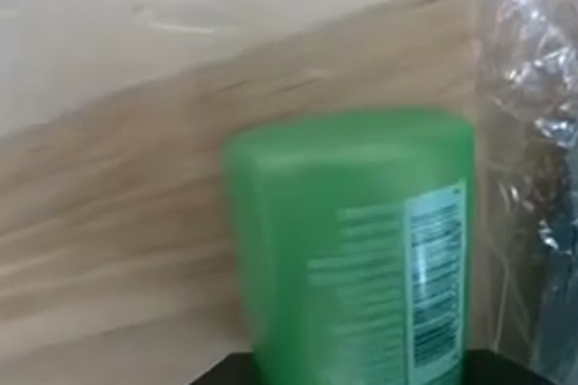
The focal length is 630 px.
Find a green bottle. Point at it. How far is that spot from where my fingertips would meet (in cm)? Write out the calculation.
Where the fingertips would meet: at (365, 371), depth ≈ 11.0 cm
Green bottle: at (348, 180), depth ≈ 8.3 cm
Ahead = object depth - fingertip depth = 8.3 - 11.0 = -2.7 cm
Right of the fingertips ≈ -0.5 cm
Down from the fingertips ≈ -3.0 cm
Straight-line distance = √(ahead² + right² + down²) = √((-2.7)² + (-0.5)² + (-3.0)²) = 4.1 cm
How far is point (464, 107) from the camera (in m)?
0.109
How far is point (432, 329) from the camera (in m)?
0.092
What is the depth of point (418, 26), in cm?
10.3
